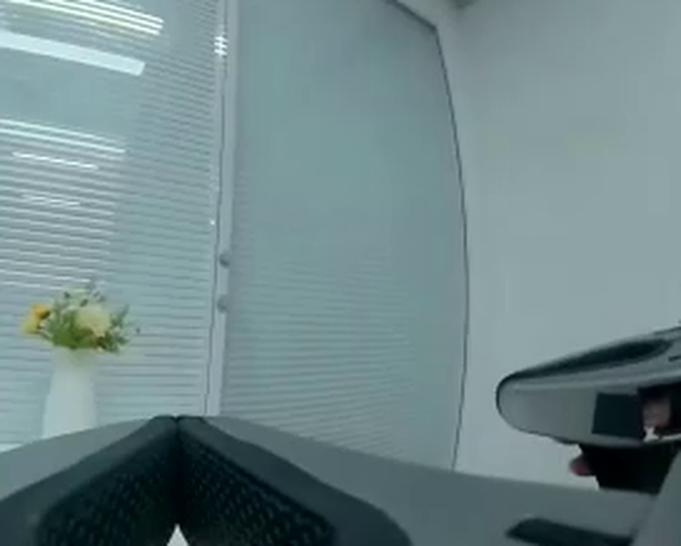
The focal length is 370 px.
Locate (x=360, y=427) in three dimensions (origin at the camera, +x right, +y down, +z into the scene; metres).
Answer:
(0.077, 0.453, 1.146)

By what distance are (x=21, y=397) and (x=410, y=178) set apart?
131.9 cm

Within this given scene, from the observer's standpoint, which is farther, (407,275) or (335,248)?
(407,275)

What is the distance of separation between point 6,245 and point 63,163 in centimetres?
21.2

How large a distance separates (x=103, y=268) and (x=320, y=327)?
593mm

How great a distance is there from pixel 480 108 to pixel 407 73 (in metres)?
0.455

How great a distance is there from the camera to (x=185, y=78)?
31.41 inches

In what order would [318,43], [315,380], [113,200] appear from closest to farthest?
[113,200] → [315,380] → [318,43]

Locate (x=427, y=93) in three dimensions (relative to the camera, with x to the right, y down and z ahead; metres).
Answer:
(0.392, -0.707, 1.530)

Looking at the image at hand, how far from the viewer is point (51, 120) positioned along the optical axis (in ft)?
1.867

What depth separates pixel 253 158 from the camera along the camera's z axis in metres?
0.923

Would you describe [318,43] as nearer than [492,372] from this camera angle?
Yes

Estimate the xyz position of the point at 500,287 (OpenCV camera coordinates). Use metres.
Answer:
(0.621, 0.062, 1.562)

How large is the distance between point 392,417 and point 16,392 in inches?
42.30

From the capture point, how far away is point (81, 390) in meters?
0.472

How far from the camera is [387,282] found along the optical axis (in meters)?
1.243

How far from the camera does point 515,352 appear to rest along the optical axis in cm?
149.7

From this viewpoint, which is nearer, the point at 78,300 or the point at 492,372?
the point at 78,300

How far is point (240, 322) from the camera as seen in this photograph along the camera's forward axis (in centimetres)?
87.9

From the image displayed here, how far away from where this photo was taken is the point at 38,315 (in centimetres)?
44.2

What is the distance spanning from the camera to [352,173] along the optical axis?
1.167 metres

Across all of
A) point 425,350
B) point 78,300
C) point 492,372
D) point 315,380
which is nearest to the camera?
point 78,300

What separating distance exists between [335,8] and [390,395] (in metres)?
1.315
